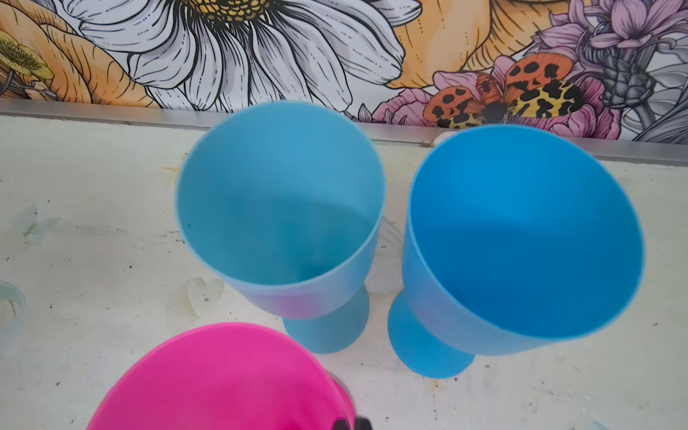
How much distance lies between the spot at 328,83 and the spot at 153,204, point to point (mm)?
Roughly 212 mm.
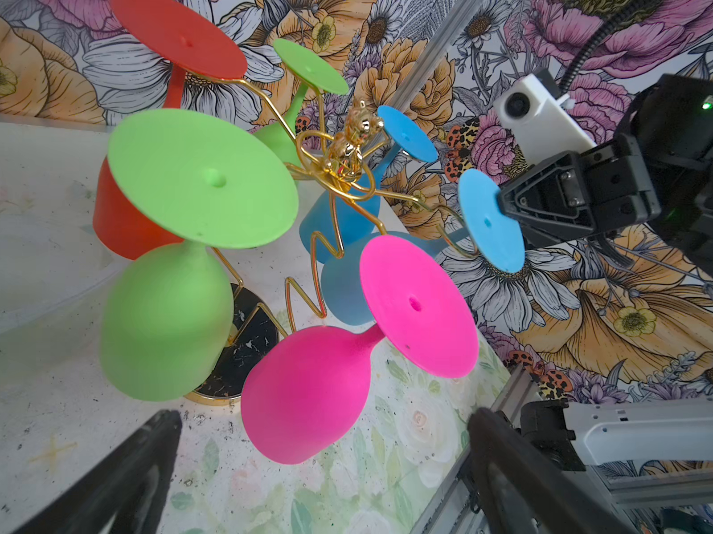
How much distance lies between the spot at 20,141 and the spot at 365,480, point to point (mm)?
Roughly 645 mm.
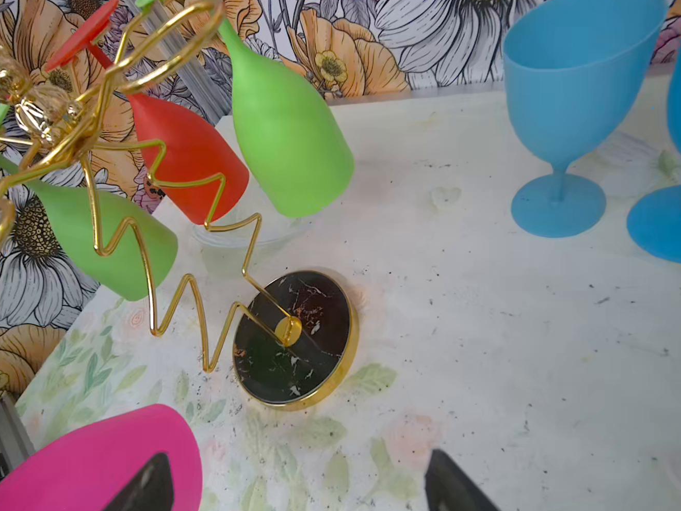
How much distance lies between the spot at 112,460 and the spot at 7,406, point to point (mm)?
Roughly 634 mm.
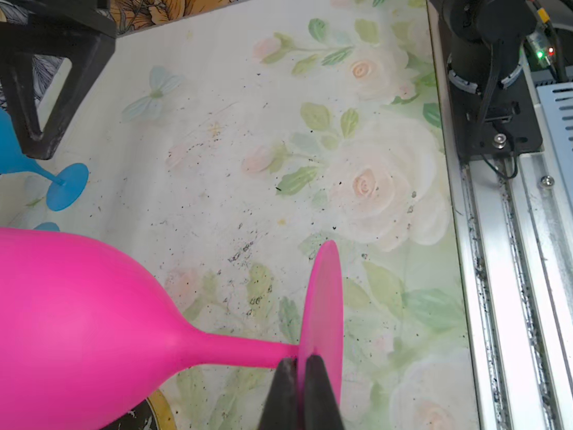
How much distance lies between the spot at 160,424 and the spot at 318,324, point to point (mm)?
Roughly 284 mm.
